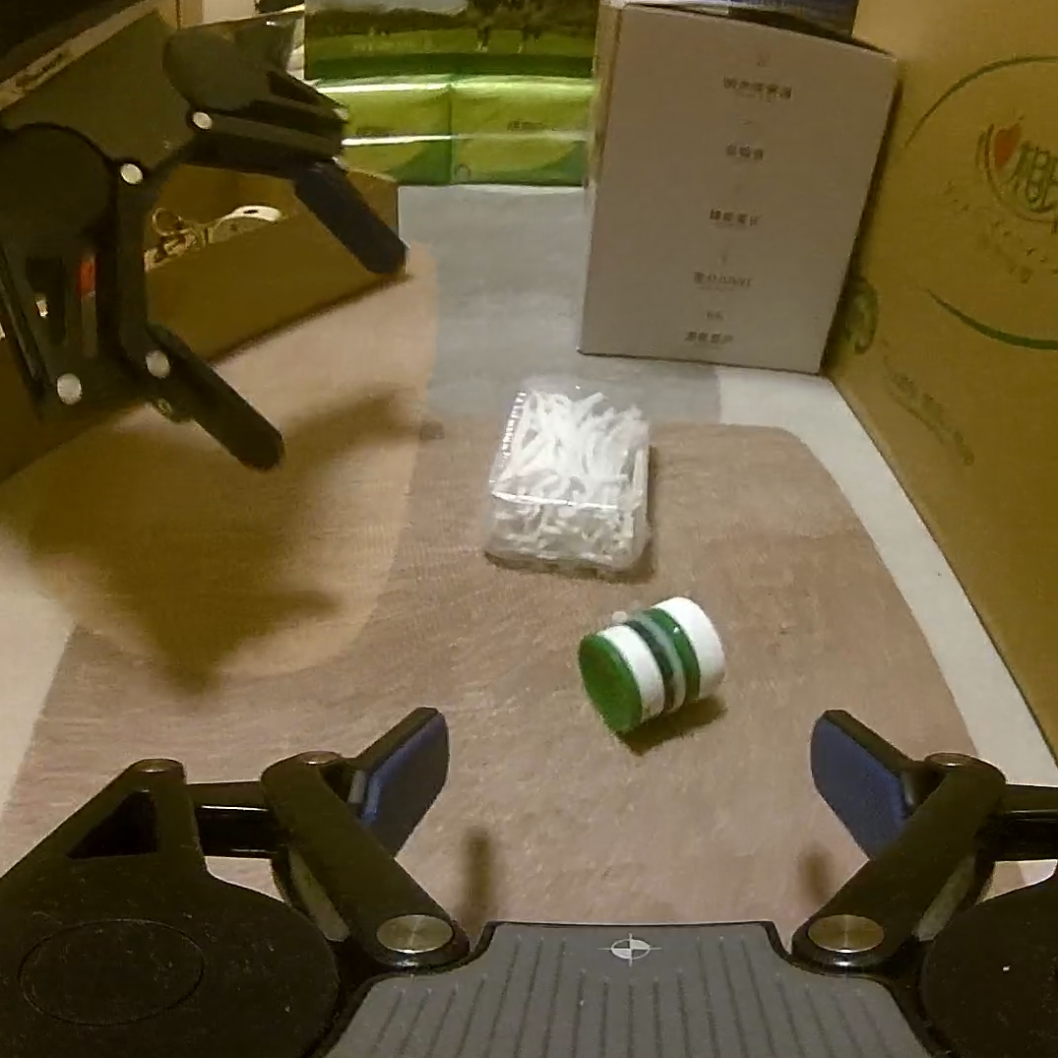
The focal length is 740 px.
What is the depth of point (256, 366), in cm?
33.5
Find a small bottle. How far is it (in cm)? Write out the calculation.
Pixel: (655, 661)
Endpoints: (586, 692), (717, 633)
Apparent size = sqrt((717 - 586)^2 + (692 - 633)^2) = 144 px
True size: about 4.2 cm
Distance = focal length * true size / apparent size = 740 * 4.2 / 144 = 21.6 cm
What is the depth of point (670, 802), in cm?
19.7
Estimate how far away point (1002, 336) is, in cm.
23.7
